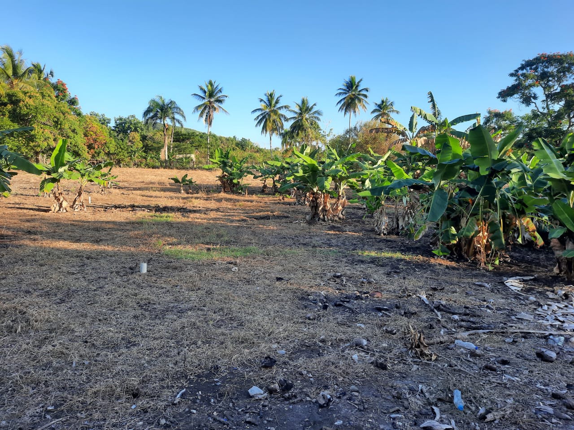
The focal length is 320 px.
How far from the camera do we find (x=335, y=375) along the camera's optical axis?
8.65 ft

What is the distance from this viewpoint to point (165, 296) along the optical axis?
4234 millimetres

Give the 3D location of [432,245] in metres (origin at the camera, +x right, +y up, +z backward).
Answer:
(3.27, -0.68, -7.21)

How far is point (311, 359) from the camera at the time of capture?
9.45 feet

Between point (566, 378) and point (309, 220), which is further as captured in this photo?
point (309, 220)

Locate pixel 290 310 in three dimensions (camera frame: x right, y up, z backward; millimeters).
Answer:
(46, -1161, -3908)

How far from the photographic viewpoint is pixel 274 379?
258 centimetres

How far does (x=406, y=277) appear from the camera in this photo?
5270mm

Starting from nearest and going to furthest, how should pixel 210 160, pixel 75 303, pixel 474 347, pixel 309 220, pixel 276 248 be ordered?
pixel 474 347, pixel 75 303, pixel 276 248, pixel 309 220, pixel 210 160

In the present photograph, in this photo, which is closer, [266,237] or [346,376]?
[346,376]

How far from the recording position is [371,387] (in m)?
2.51

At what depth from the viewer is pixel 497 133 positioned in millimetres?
6605

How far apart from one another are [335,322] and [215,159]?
15.0 meters

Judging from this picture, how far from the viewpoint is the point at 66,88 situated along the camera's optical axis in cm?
3562

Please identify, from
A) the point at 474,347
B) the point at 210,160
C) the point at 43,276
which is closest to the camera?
the point at 474,347

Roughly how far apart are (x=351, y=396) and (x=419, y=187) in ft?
15.8

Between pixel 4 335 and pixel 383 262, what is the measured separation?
215 inches

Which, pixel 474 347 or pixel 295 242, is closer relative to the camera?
pixel 474 347

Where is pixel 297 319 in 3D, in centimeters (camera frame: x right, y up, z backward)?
(13, -119, -369)

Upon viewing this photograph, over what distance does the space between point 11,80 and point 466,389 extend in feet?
128

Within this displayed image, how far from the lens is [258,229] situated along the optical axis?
9.16 metres

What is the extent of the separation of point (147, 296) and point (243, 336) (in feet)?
5.61

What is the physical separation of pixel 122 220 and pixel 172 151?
3915cm
